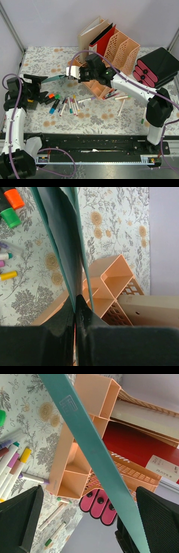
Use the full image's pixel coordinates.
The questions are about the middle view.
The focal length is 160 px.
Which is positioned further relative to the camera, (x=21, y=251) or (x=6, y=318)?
(x=21, y=251)

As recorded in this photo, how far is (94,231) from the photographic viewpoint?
17.23 inches

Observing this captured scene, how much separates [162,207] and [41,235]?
0.431 metres

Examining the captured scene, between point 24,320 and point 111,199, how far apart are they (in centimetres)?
40.9

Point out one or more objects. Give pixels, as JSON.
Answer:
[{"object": "folder", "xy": [60, 231]}]

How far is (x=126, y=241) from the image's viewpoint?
51.3cm

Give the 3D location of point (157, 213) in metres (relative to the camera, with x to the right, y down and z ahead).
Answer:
(0.231, -0.216, 0.571)

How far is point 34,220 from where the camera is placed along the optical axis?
339 mm

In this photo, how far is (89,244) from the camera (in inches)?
16.79

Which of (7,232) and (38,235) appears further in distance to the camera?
(38,235)

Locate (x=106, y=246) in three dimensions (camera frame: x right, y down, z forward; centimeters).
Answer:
(4.8, -8.5, 46.2)

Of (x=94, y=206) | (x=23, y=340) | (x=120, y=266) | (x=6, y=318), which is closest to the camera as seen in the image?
(x=23, y=340)

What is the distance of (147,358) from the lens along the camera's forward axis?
0.100 ft

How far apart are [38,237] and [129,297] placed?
0.233 meters

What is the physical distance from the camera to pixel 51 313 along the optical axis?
30.7 centimetres

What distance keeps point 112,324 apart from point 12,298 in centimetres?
26.7

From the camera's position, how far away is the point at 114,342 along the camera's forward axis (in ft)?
0.105

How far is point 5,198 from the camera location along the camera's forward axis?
0.971 feet
